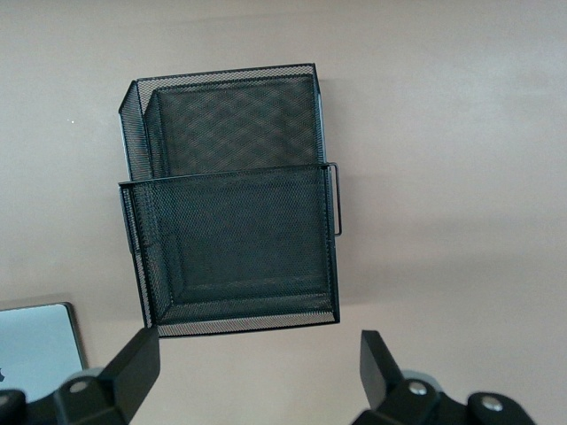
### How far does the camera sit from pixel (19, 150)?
0.541 metres from the camera.

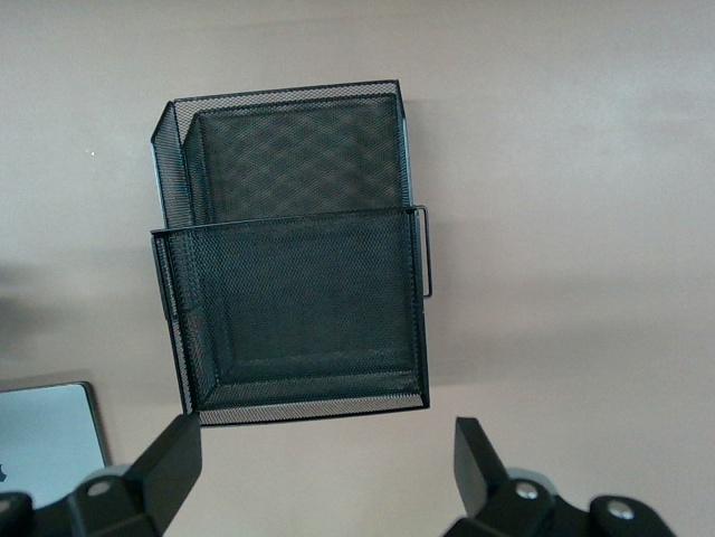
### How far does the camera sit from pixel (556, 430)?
0.592 metres from the camera.

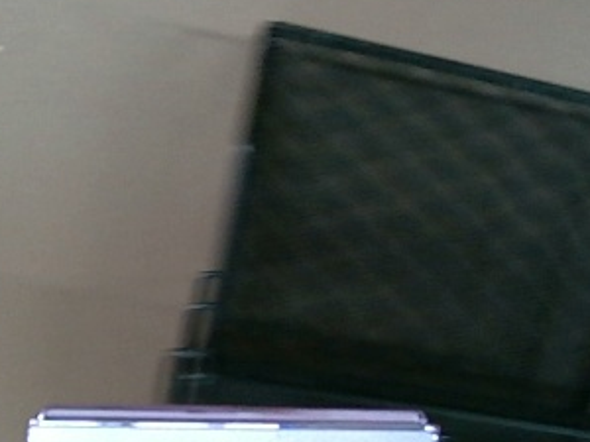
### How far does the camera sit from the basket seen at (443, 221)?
0.438 metres from the camera.

